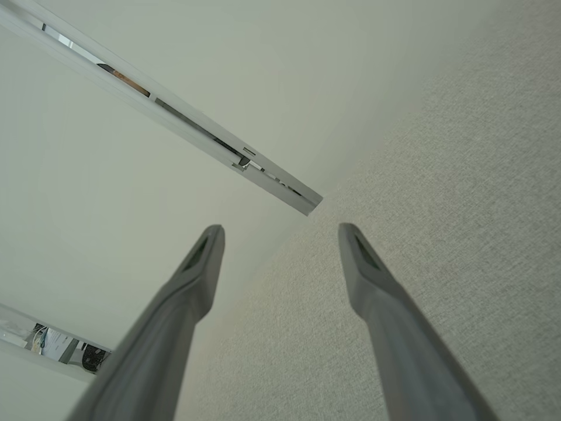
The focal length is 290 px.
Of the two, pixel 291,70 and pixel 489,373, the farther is pixel 291,70.
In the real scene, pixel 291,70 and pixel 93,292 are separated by 38.5 inches, point to point.
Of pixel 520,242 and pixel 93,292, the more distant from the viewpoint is pixel 93,292.
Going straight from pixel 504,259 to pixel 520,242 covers 0.6 inches.
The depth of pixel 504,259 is 7.5 inches.
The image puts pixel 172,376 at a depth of 2.5 inches.
